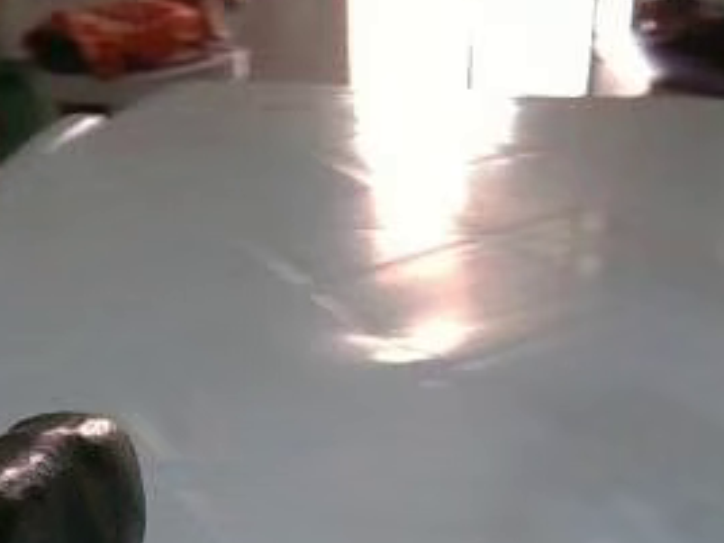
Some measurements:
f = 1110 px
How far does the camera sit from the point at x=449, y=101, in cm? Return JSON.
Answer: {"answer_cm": 89.9}
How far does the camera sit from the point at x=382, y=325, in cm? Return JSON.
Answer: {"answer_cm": 45.7}
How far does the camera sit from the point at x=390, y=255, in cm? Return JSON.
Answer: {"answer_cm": 54.2}
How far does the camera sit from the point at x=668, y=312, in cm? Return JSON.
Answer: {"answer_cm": 46.7}
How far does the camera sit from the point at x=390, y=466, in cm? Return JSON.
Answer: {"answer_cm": 34.9}
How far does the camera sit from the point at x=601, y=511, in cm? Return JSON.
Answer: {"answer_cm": 32.0}
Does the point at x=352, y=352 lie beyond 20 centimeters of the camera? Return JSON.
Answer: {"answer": true}
